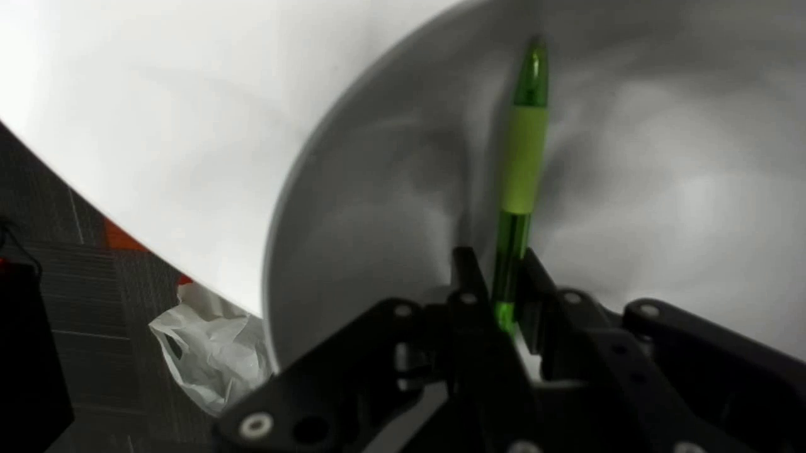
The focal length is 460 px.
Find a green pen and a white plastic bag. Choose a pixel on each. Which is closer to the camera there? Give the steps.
Green pen: pixel (530, 112), depth: about 13.5 cm
White plastic bag: pixel (216, 360), depth: about 82.3 cm
Compare the depths: 13.5 < 82.3
Closer to the camera: green pen
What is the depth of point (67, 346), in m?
1.210
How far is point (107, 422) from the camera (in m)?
1.317
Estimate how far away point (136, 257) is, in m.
1.079
